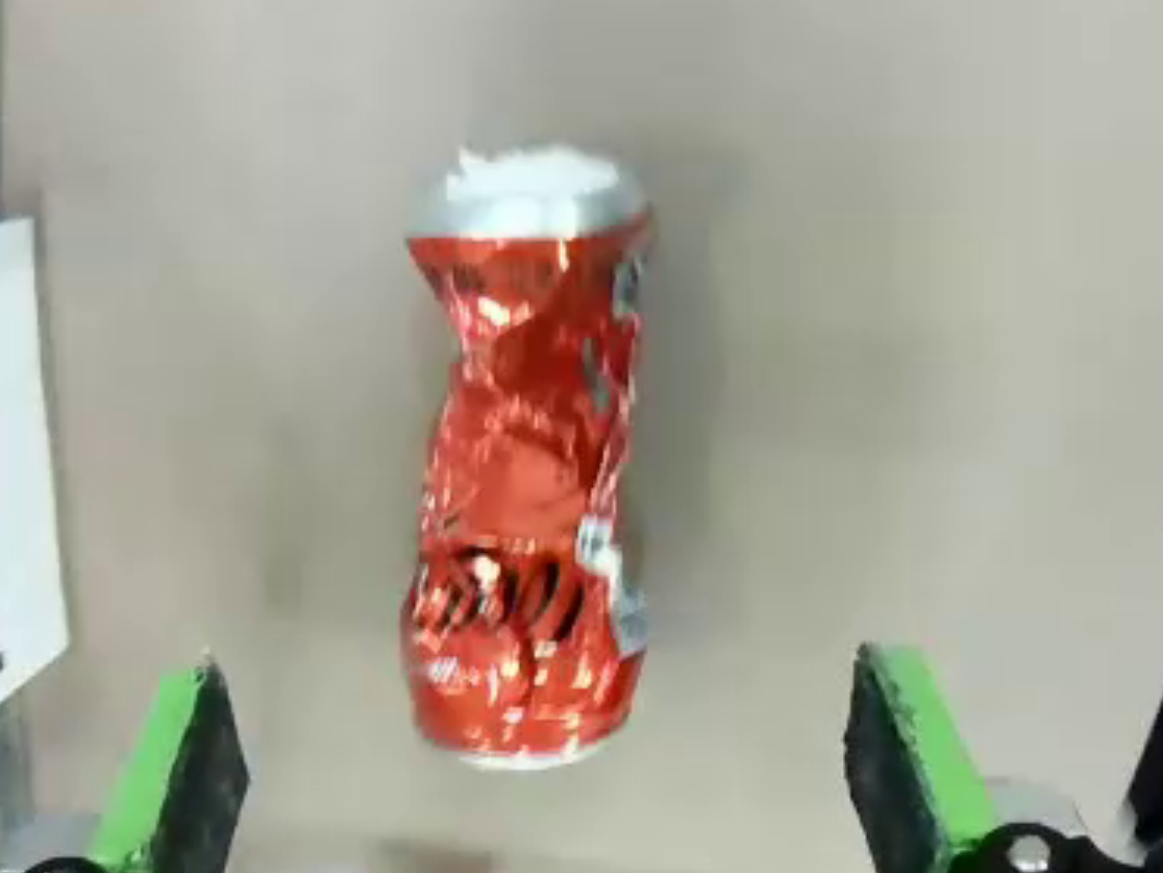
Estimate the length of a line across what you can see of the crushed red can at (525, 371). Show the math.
Physical size ≈ 12.7 cm
Edges: (522, 768), (527, 151)
Size in pixels = √((527 - 522)² + (768 - 151)²) = 617 px
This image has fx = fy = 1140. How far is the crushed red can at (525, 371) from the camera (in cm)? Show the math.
Depth = focal length · physical size / size in pixels = 1140 · 12.7 / 617 = 23.5 cm
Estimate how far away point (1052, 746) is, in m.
0.302
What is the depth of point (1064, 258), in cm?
26.1
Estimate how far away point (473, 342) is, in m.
0.210
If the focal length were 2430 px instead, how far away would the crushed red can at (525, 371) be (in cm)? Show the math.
Depth = focal length · physical size / size in pixels = 2430 · 12.7 / 617 = 50.0 cm
